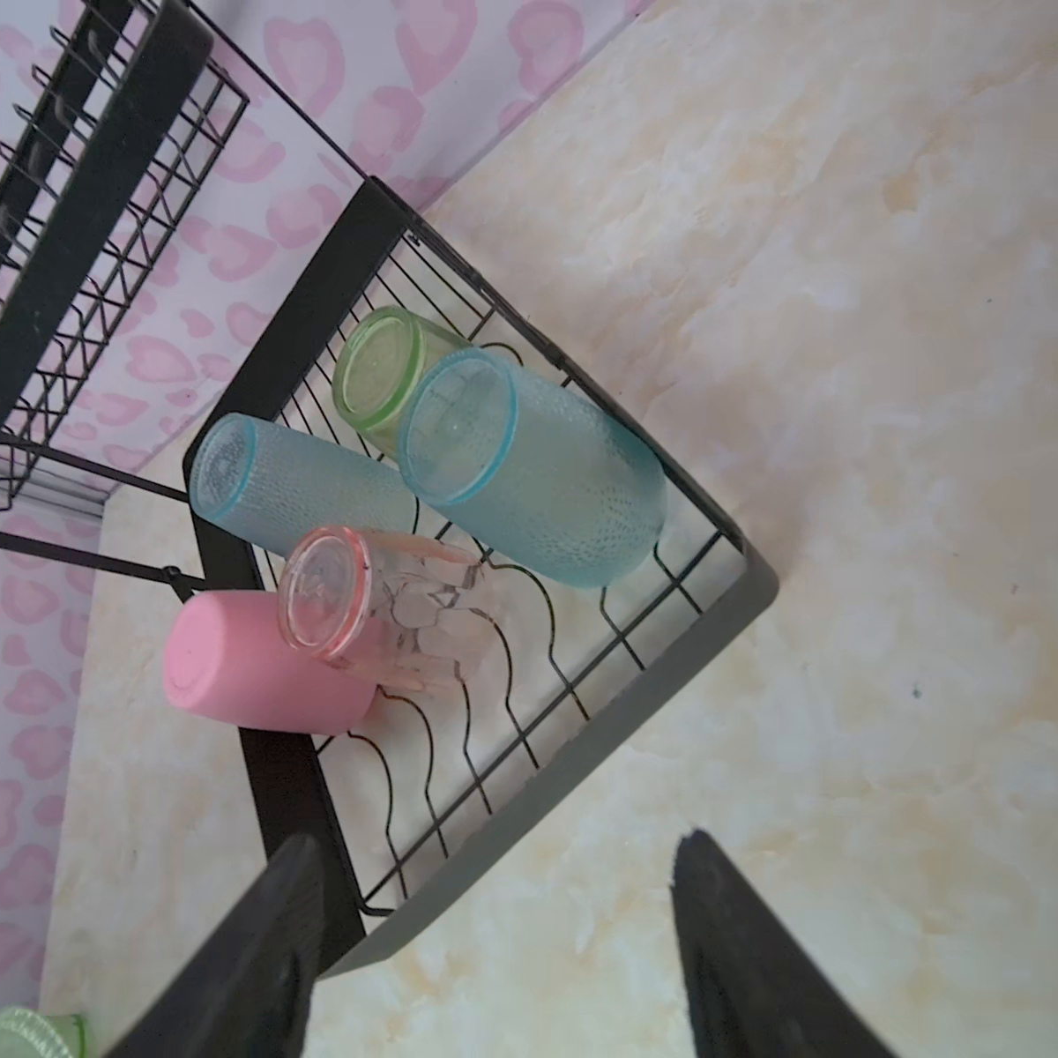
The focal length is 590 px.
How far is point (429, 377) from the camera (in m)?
0.236
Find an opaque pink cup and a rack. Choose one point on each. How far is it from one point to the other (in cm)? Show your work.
Opaque pink cup: pixel (239, 677), depth ≈ 30.8 cm
Rack: pixel (415, 795), depth ≈ 33.8 cm
Difference across the image ≈ 11.2 cm
Depth difference = 33.8 − 30.8 = 3.0 cm
Straight-line distance = √(difference across the image² + depth difference²) = √(11.2² + 3.0²) = 11.6 cm
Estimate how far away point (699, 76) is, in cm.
37.1
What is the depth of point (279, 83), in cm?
45.5
